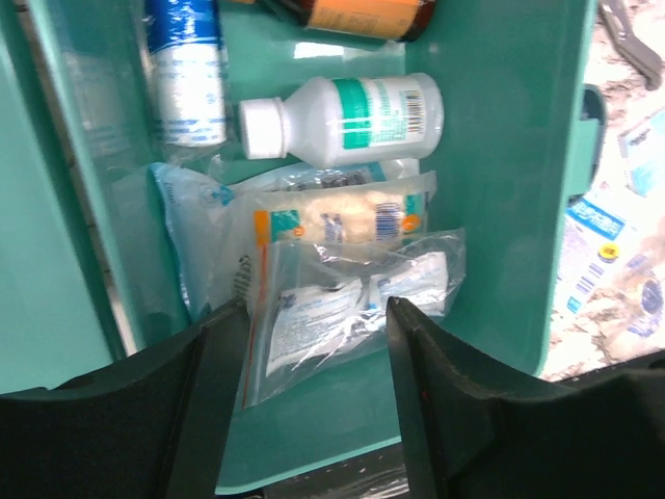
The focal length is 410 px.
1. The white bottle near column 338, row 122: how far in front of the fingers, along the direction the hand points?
Looks like 89 mm.
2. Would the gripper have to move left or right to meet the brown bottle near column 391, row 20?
I'd say right.
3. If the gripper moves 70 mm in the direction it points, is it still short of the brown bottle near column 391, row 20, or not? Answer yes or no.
yes
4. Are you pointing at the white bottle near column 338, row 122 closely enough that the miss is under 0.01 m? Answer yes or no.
no
